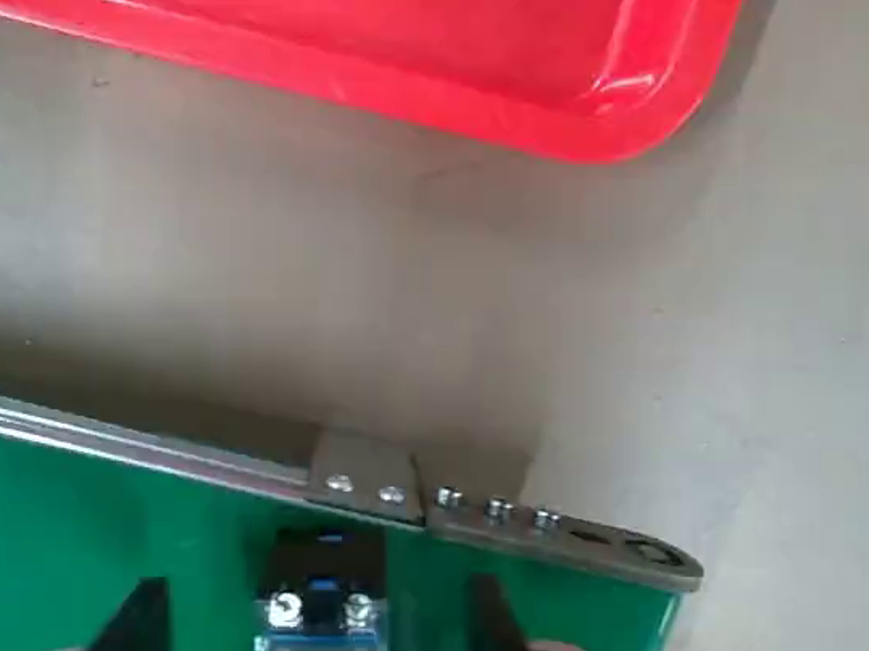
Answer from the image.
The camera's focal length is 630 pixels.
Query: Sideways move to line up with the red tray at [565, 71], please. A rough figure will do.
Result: right: 0.08 m
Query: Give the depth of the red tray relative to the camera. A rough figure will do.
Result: 0.21 m
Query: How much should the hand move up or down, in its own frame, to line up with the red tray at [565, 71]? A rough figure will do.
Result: up: 0.15 m
